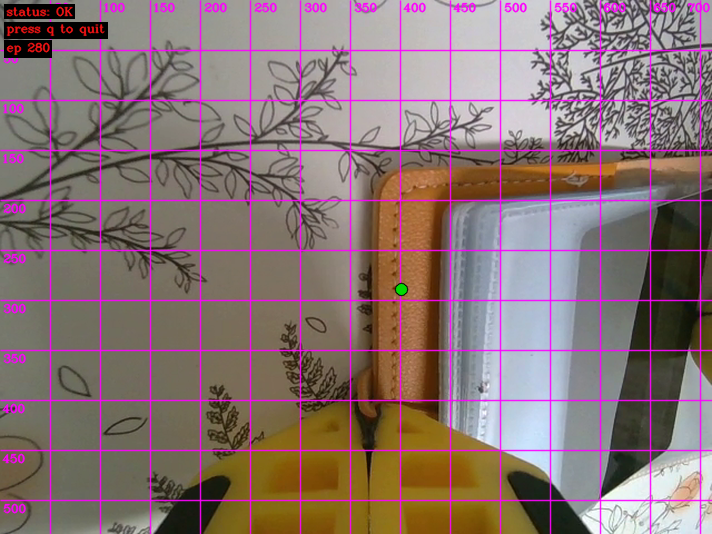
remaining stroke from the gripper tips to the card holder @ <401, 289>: 0.7 cm
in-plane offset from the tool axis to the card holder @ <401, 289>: right by 0.7 cm, up by 3.0 cm
